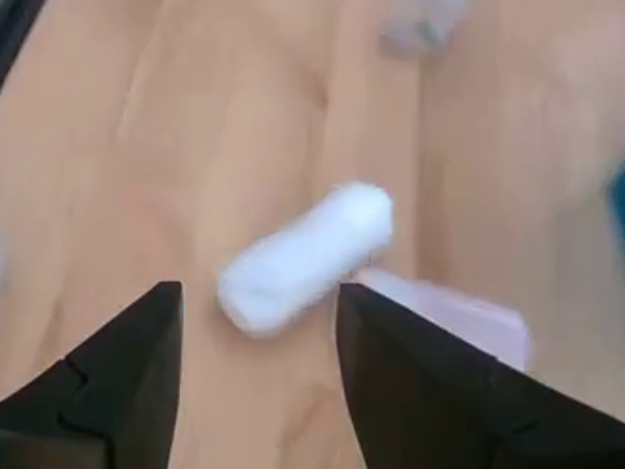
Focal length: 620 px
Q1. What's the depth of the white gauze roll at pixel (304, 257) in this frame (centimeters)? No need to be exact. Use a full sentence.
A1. The white gauze roll at pixel (304, 257) appears at a camera distance of 23 cm.

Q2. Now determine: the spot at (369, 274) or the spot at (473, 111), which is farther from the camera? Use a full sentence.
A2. Of the spot at (369, 274) and the spot at (473, 111), the one farther from the camera is the spot at (473, 111).

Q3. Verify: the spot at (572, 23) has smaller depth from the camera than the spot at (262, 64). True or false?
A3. false

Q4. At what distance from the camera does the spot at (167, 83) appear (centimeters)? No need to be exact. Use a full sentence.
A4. The spot at (167, 83) is at a depth of 28 cm.

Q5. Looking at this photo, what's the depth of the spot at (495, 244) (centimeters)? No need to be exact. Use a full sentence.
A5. From the viewpoint of this photo, the spot at (495, 244) is 29 cm away.

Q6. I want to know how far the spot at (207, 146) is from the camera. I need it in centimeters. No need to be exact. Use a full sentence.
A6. The spot at (207, 146) has a depth from the camera of 27 cm.

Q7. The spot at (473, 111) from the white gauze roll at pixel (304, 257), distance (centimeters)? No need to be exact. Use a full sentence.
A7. The distance separating the spot at (473, 111) and the white gauze roll at pixel (304, 257) is roughly 14 cm.

